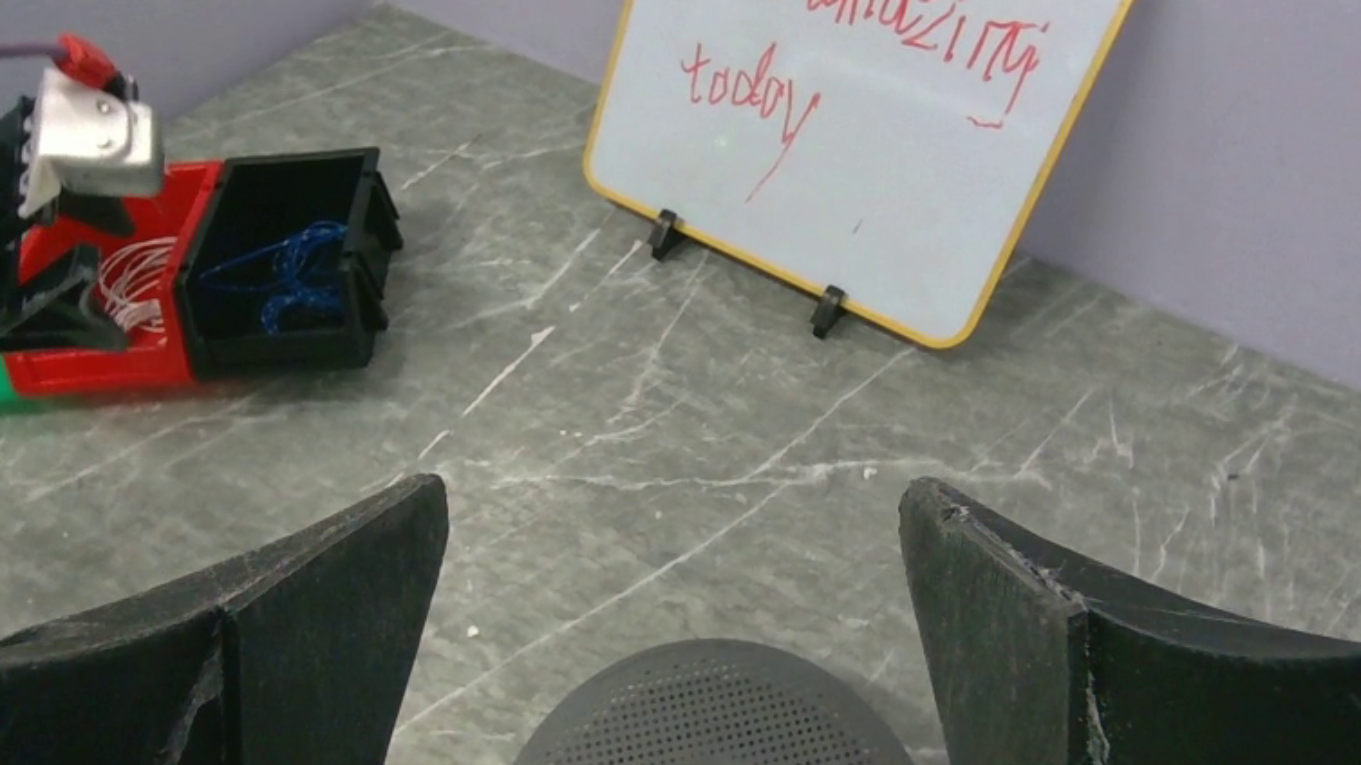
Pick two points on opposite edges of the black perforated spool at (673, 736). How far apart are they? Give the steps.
Real span ≈ 16.7 cm
Endpoints: (534, 736), (895, 736)
Apparent span = 895 − 534 = 361 px
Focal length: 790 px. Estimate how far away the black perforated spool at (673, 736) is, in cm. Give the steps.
Depth = focal length × real span ÷ apparent span = 790 × 16.7 ÷ 361 = 36.5 cm
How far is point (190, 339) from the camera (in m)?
0.534
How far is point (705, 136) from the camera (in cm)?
60.4
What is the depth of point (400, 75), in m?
0.815
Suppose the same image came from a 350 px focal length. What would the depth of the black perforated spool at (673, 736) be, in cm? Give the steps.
Depth = focal length × real span ÷ apparent span = 350 × 16.7 ÷ 361 = 16.2 cm
